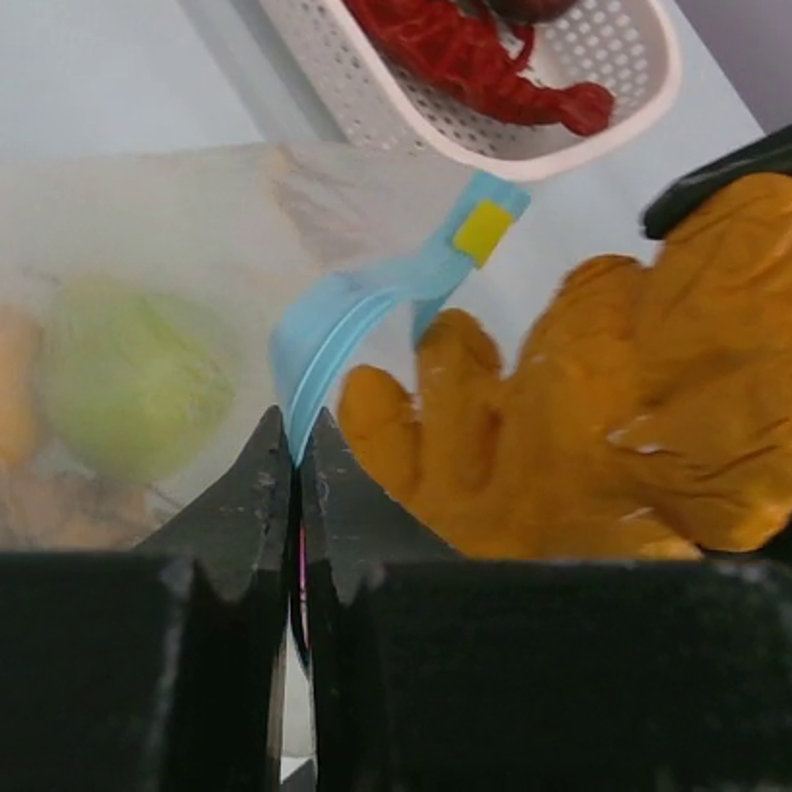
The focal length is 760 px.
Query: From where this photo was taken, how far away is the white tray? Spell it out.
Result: Fifty centimetres
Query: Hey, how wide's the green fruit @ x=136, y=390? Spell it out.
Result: Eight centimetres
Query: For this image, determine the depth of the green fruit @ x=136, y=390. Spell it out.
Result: Thirty-one centimetres
